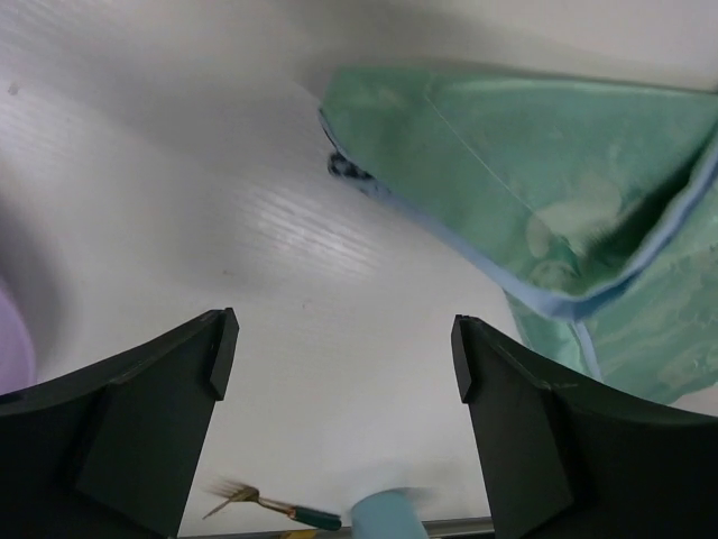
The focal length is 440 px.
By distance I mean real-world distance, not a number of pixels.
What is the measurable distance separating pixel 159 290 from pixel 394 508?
35.5cm

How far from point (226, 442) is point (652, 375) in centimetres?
41.3

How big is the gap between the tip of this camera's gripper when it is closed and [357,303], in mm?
97

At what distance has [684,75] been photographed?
0.671ft

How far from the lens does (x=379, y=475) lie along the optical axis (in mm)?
421

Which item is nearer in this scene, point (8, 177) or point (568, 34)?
point (8, 177)

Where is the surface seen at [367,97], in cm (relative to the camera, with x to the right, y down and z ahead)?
(0.3, -6.7, 16.8)

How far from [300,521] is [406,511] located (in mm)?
108

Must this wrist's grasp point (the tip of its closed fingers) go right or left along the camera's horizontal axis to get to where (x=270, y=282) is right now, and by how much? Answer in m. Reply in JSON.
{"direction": "left", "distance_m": 0.037}

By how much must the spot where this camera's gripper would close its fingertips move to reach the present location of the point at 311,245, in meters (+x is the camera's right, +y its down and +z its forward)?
(-0.017, -0.030, 0.060)

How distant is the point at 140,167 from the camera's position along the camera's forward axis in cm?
16.2

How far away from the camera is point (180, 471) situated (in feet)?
0.370

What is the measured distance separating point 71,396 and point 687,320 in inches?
17.42

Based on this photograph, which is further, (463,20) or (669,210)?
(669,210)

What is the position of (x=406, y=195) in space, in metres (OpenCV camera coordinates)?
(0.022, -0.035, 0.200)

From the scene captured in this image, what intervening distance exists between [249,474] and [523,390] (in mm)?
309

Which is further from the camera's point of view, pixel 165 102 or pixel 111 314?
pixel 111 314

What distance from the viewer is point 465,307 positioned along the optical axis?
276 mm

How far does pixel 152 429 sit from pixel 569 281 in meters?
0.223

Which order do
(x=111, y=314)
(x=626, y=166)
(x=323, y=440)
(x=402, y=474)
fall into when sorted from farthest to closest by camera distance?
(x=402, y=474) → (x=323, y=440) → (x=626, y=166) → (x=111, y=314)

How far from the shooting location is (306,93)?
161 millimetres

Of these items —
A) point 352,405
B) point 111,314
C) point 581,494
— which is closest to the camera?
point 581,494

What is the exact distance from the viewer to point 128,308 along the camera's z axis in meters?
0.203

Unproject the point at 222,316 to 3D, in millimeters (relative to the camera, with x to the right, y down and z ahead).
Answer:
(-46, 14, 149)

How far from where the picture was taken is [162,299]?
0.673 ft

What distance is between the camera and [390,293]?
248 mm

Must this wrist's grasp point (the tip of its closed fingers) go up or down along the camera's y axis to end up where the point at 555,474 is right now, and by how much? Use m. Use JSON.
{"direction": "down", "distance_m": 0.018}
